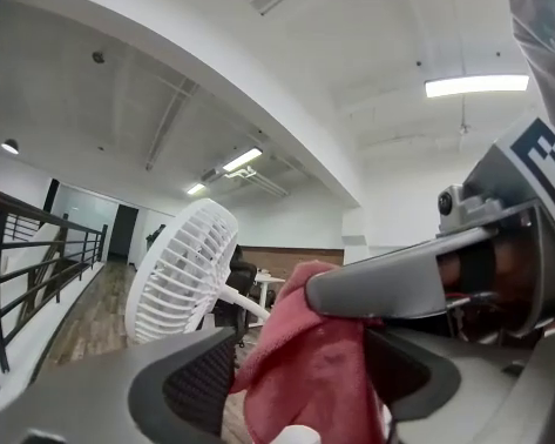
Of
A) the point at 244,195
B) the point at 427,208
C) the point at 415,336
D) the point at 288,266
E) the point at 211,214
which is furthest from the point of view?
the point at 244,195

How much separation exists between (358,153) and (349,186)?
0.864 metres

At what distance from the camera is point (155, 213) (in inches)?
193.33

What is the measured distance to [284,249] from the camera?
3.920 meters

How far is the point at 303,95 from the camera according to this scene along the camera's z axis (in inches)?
66.39

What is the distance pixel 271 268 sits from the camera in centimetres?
403.8

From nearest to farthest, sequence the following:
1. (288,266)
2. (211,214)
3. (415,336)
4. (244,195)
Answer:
(415,336)
(211,214)
(288,266)
(244,195)

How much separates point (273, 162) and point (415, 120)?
2.734 meters

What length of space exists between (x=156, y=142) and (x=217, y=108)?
85.91 inches

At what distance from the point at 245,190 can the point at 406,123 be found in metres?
4.272

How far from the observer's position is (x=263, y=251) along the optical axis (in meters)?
4.364

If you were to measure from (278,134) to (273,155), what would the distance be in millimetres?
1912

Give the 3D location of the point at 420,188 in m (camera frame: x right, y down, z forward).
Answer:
(2.194, -0.571, 2.214)

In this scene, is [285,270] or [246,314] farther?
[285,270]

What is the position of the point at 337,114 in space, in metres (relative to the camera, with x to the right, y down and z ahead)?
(0.805, -1.544, 2.228)

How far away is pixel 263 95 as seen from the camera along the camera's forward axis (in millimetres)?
1282

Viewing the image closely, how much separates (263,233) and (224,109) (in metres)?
2.846

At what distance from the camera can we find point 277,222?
166.86 inches

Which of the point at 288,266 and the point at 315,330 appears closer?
the point at 315,330

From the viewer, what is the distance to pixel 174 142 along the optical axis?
379.0cm

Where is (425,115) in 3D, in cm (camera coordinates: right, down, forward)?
(202.4, -158.3, 180.2)

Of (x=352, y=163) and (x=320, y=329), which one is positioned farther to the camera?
(x=352, y=163)

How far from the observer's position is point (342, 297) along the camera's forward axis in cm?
8.0
